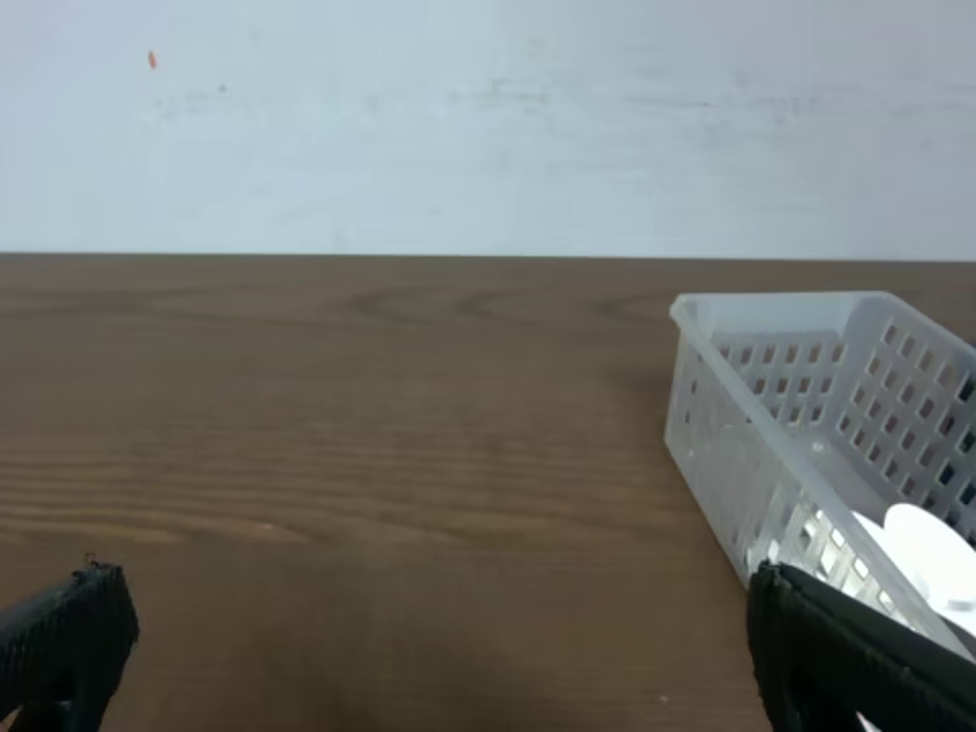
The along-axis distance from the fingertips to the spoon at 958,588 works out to 14.1 centimeters.
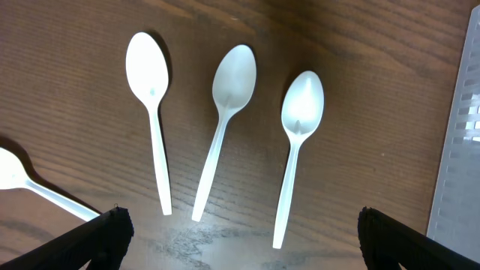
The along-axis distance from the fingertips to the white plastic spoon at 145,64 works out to 15.7 centimeters.
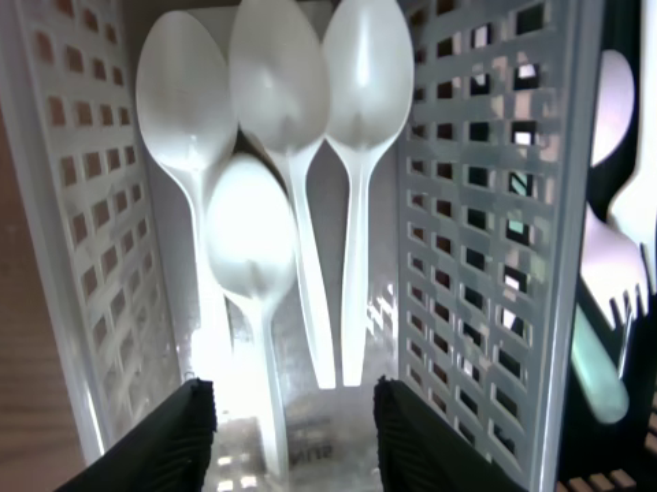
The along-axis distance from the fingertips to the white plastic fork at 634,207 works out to 11.7 centimeters.
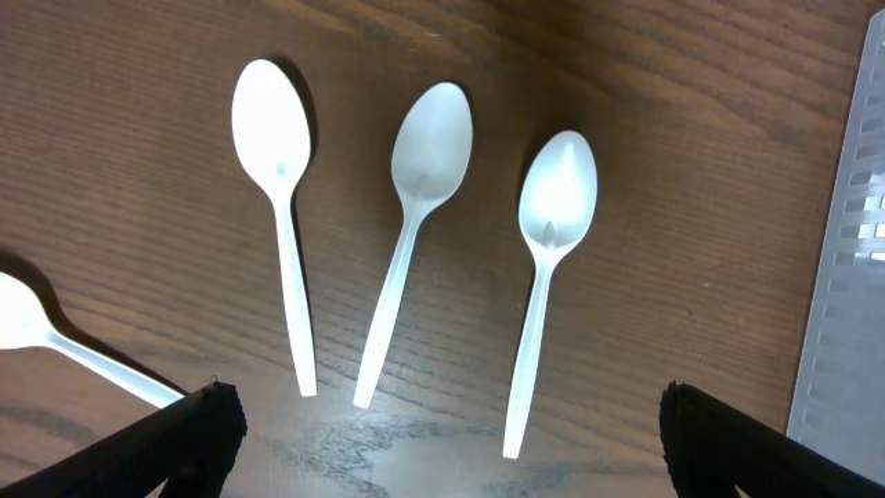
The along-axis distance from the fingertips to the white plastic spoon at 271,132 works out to 15.4 centimeters.
